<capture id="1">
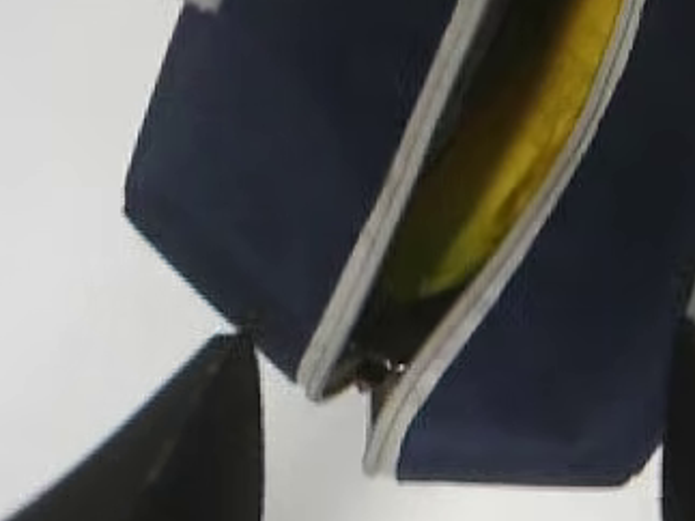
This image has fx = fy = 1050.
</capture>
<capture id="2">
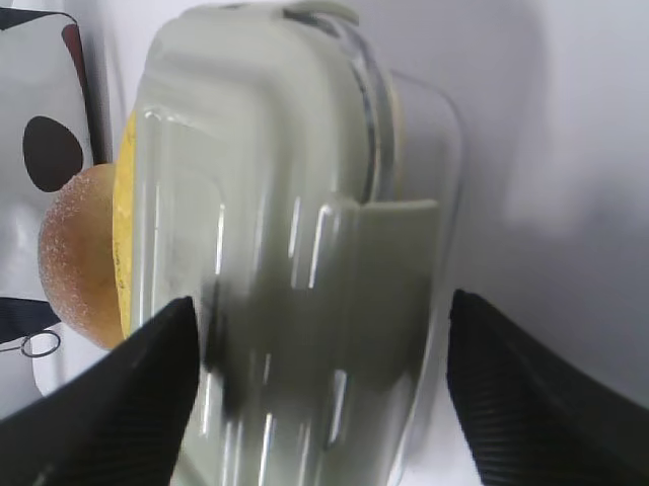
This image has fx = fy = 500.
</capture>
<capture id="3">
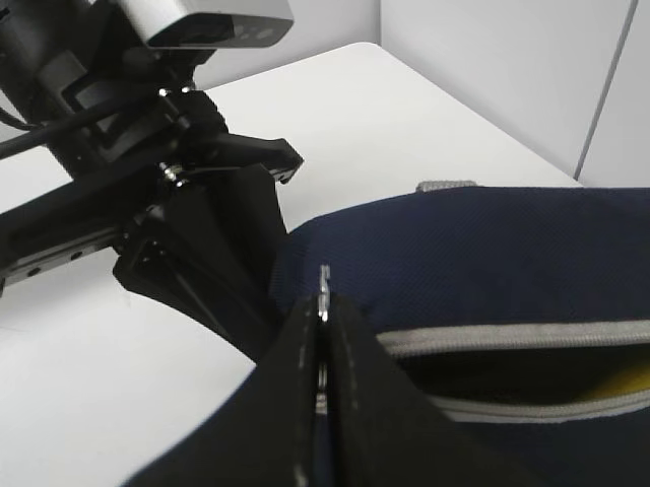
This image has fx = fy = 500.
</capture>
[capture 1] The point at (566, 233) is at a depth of 21 centimetres.
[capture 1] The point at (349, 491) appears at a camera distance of 43 centimetres.
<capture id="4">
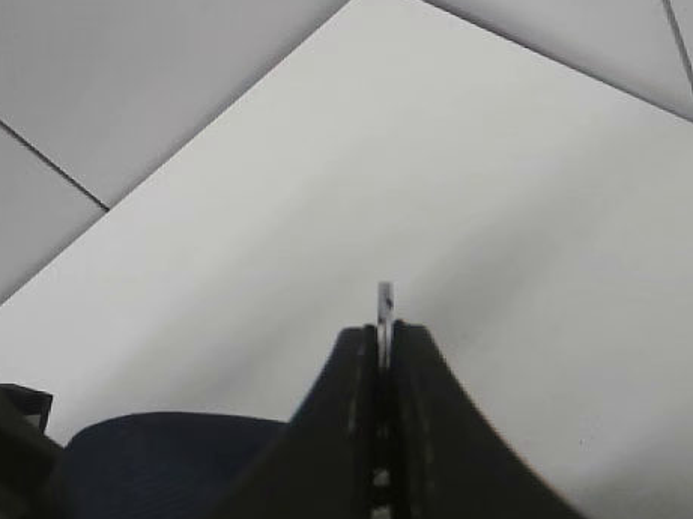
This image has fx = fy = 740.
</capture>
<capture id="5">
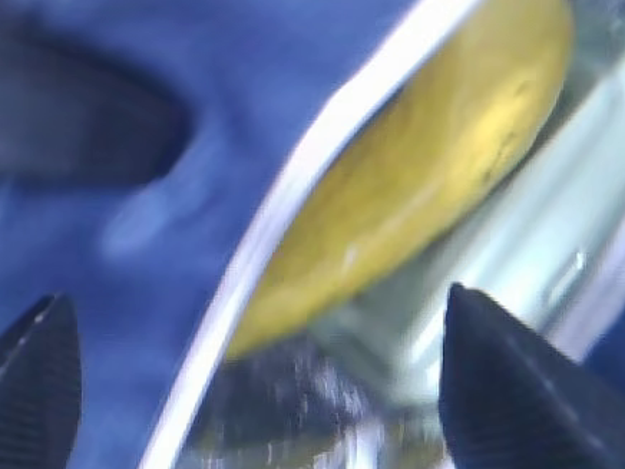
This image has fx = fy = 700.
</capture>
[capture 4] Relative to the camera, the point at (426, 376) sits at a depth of 10 centimetres.
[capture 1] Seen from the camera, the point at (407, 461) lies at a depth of 23 centimetres.
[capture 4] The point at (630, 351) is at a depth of 32 centimetres.
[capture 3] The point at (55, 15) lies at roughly 20 centimetres from the camera.
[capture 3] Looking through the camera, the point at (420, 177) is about 52 centimetres away.
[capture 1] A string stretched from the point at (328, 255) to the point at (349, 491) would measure 21 centimetres.
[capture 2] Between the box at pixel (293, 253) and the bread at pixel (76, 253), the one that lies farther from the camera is the bread.
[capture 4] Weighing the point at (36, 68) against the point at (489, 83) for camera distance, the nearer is the point at (489, 83).
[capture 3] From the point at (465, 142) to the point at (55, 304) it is 44 centimetres.
